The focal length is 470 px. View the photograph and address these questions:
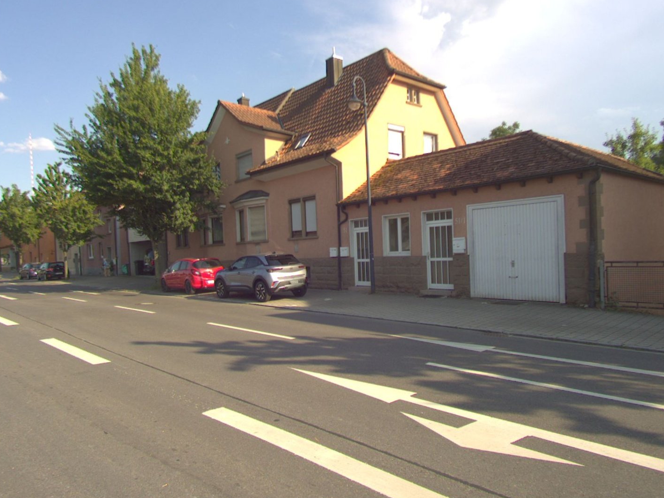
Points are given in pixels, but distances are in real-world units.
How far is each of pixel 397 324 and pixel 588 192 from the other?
539 cm

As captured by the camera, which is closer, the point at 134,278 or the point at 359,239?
the point at 359,239

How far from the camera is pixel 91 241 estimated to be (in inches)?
1347

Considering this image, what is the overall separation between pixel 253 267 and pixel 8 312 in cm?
783

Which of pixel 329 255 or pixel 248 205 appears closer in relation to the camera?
pixel 329 255

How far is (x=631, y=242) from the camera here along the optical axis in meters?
12.1

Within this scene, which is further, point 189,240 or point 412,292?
point 189,240

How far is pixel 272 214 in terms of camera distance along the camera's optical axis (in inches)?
796

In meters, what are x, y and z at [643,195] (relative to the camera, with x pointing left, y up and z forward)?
(-8.37, 1.41, 12.90)

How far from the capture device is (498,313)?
1067cm

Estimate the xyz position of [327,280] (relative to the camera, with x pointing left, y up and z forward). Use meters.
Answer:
(0.19, -1.18, 17.66)

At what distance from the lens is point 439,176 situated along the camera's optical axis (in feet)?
47.9

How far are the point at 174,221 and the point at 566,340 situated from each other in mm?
17942

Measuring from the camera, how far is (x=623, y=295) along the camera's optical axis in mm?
11633

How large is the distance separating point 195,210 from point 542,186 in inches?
625

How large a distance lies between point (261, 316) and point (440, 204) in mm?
6146

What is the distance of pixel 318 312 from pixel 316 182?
6.85 meters

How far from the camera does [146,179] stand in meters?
20.9

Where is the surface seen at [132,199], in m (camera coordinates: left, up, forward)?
(8.65, 2.09, 19.96)

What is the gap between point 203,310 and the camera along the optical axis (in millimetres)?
13575

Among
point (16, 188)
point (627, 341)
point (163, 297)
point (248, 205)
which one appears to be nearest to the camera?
point (627, 341)

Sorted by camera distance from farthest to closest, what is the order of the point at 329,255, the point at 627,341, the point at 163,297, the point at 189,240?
the point at 189,240 → the point at 163,297 → the point at 329,255 → the point at 627,341

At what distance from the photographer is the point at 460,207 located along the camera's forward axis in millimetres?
13398
